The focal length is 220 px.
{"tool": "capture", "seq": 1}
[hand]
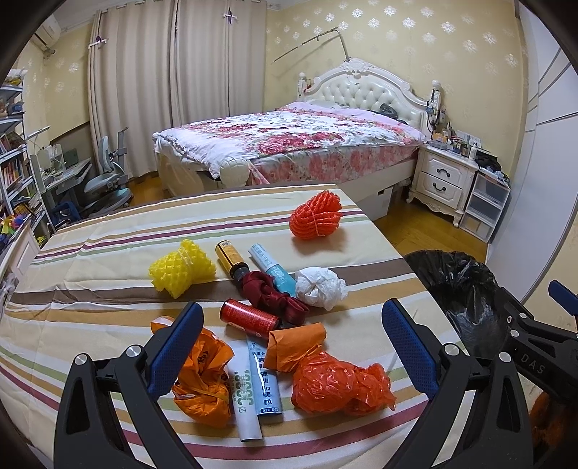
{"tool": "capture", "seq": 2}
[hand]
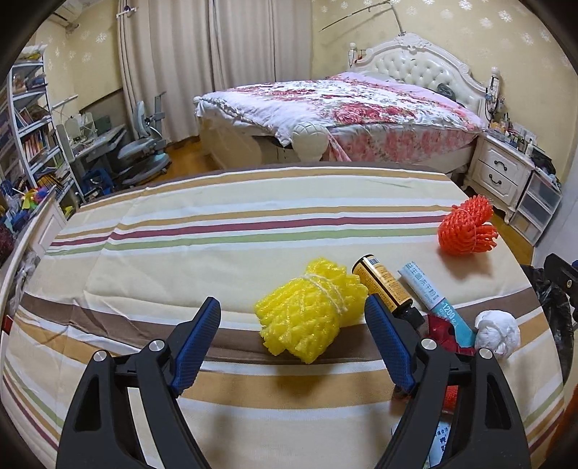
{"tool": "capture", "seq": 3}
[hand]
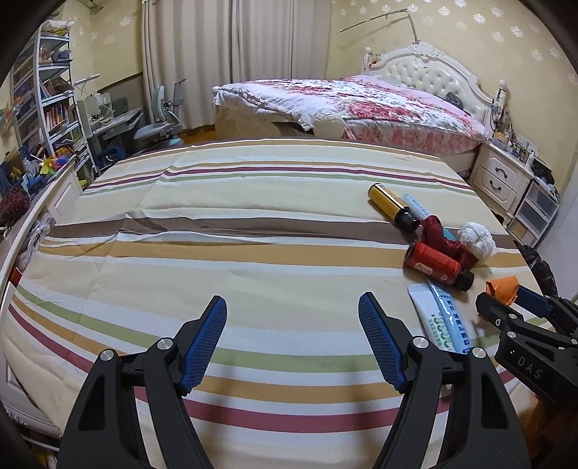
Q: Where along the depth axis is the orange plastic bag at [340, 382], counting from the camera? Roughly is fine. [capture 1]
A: Approximately 12 centimeters
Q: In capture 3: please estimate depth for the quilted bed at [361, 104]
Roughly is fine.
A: Approximately 71 centimeters
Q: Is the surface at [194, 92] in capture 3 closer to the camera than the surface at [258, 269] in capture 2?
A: Nope
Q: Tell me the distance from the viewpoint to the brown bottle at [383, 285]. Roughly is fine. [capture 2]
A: Approximately 15 centimeters
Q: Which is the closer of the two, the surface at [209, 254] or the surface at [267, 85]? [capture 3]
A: The surface at [209, 254]
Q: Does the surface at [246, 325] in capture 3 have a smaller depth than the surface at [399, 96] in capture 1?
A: Yep
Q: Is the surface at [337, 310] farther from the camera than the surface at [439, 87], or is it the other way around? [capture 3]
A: The surface at [439, 87]
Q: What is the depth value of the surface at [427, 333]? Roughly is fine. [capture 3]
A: Approximately 13 centimeters
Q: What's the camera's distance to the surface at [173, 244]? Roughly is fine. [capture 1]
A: Approximately 30 centimeters
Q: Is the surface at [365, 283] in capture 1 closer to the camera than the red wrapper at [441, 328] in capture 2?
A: Nope
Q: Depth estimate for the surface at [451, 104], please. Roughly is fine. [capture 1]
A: Approximately 135 centimeters
